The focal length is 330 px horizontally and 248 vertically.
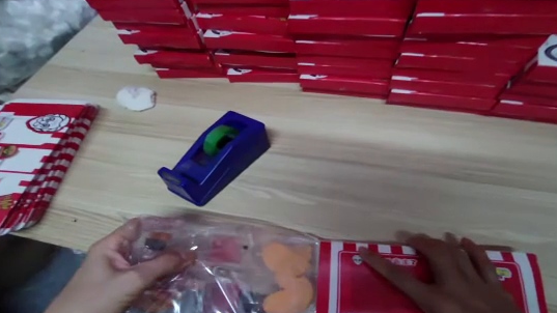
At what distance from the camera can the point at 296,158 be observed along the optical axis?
43.5 cm

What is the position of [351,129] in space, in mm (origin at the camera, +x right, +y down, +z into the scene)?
(100, -48, 464)

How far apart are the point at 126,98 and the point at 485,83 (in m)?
0.511

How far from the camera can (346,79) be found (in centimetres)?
47.9

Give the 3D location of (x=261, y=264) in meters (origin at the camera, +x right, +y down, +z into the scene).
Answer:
(-0.017, 0.146, 0.321)

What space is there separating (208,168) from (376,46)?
0.936 ft

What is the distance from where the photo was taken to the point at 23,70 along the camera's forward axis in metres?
0.814

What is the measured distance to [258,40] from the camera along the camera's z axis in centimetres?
46.2

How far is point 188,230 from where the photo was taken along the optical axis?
33.7 cm

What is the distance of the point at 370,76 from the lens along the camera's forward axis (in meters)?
0.466

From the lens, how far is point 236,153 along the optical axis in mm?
405

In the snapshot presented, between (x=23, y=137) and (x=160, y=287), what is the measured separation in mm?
360

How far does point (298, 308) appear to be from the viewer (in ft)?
0.985

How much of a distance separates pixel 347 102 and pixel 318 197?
0.213 metres

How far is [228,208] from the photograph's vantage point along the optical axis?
40.9cm

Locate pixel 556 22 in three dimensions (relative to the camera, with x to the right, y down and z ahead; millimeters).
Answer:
(248, -157, 317)

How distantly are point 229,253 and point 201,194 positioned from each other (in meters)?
0.112

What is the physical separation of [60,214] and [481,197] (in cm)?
52.7
